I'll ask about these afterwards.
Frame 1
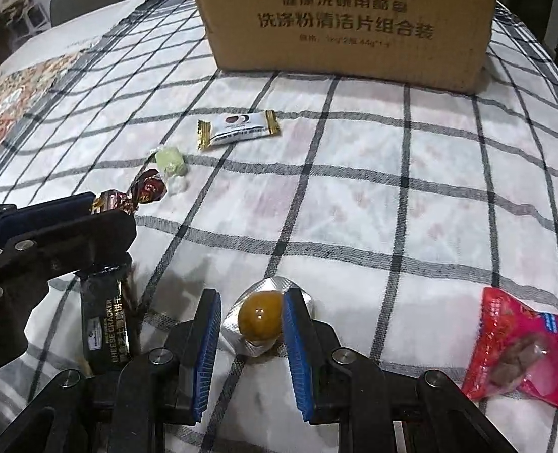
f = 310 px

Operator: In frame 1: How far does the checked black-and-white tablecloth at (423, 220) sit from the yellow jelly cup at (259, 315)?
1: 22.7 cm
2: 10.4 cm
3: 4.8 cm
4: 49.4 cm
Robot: 2
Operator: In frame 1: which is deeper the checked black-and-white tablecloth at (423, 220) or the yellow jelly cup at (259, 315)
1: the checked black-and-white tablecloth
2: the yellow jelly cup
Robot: 1
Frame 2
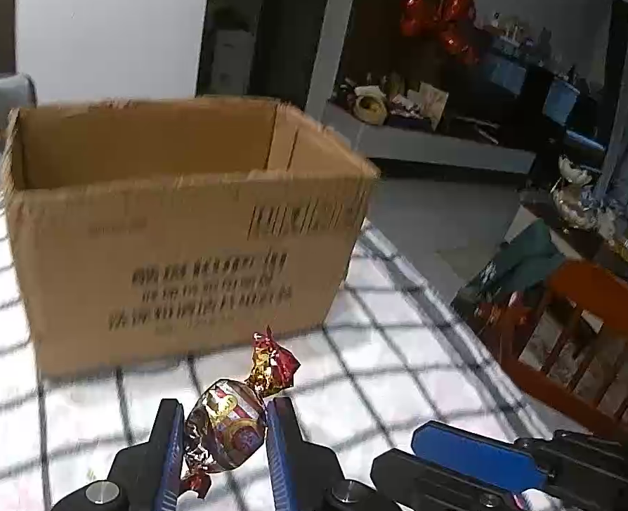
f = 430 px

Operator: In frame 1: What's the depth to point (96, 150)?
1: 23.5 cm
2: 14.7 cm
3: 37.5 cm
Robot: 1
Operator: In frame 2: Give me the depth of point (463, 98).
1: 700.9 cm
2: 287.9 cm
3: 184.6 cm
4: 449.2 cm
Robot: 2
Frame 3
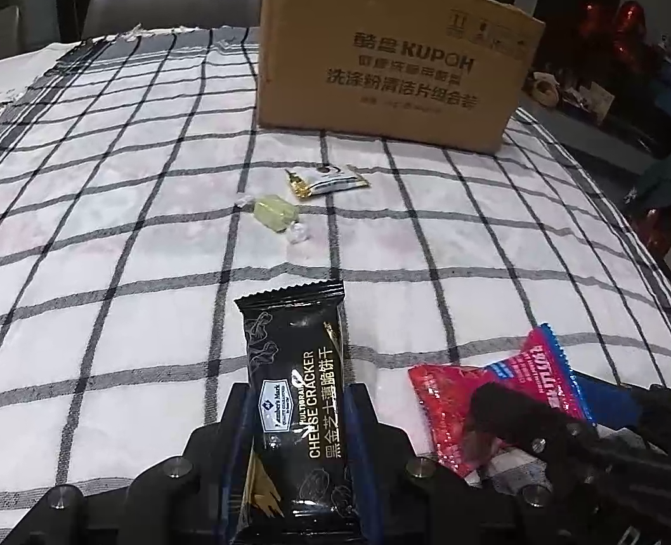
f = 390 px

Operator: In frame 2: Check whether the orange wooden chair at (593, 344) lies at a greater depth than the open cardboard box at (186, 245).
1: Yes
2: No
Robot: 1
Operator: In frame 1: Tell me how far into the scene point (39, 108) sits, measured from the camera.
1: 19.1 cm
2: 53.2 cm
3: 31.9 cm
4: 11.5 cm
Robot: 3
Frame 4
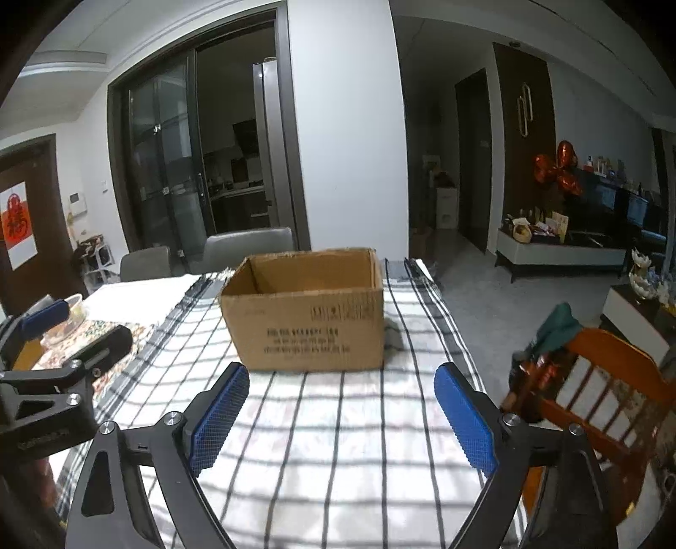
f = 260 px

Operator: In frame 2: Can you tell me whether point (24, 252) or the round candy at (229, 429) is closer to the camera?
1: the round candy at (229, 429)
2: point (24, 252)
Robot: 1
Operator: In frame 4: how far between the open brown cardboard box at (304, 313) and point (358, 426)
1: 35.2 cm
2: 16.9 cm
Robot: 2
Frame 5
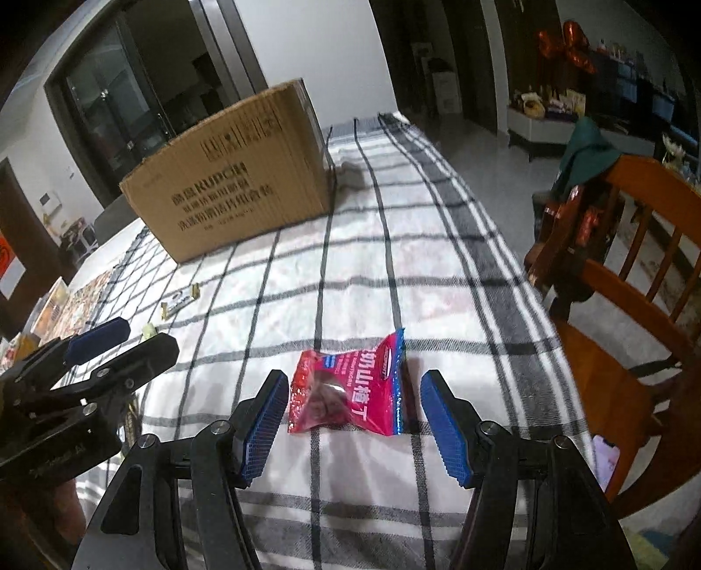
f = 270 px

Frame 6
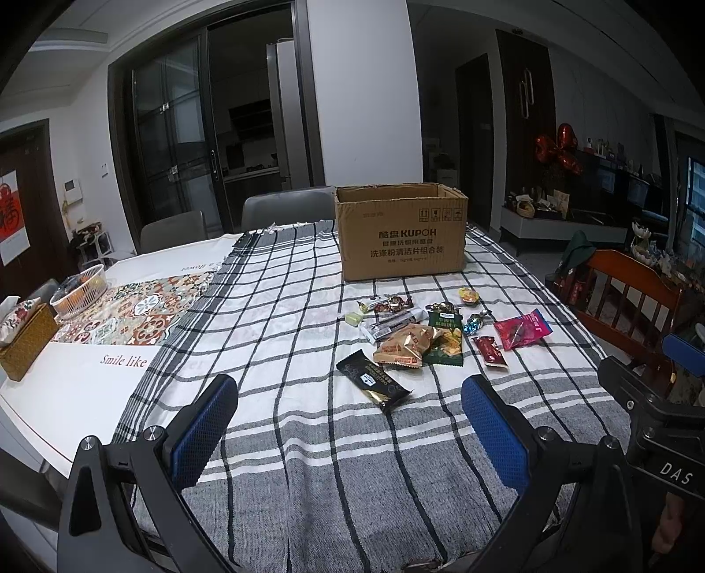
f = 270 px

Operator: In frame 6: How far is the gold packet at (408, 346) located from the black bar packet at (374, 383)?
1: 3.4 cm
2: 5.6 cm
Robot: 2
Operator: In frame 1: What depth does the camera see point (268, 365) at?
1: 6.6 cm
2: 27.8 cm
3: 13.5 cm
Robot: 3
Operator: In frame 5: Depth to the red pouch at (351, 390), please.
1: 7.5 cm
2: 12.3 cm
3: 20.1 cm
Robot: 2
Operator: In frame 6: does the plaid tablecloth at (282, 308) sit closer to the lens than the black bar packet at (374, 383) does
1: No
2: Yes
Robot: 1
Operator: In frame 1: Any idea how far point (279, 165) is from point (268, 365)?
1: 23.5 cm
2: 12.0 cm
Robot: 2
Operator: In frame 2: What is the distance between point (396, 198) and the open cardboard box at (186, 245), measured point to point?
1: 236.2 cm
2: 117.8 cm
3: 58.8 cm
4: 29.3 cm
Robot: 1
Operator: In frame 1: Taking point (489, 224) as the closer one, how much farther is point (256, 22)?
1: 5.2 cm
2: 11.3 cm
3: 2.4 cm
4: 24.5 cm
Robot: 1
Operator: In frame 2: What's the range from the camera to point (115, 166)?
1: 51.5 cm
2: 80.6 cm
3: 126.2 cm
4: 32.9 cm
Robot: 4
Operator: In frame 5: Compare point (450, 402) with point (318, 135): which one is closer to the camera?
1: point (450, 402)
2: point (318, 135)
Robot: 1
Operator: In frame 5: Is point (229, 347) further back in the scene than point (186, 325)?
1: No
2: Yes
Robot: 1
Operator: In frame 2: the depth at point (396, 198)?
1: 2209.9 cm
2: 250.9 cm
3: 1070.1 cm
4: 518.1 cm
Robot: 2
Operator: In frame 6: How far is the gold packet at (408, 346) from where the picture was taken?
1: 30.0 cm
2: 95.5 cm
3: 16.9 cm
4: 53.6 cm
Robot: 1
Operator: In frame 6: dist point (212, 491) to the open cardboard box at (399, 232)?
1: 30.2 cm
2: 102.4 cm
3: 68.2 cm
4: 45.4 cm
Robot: 4
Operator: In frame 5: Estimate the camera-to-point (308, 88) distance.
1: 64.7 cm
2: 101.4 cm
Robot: 2
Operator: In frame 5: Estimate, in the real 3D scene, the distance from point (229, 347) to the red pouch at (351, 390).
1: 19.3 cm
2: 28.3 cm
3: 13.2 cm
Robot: 3
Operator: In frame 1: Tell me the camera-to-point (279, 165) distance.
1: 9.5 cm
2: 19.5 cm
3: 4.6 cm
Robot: 2
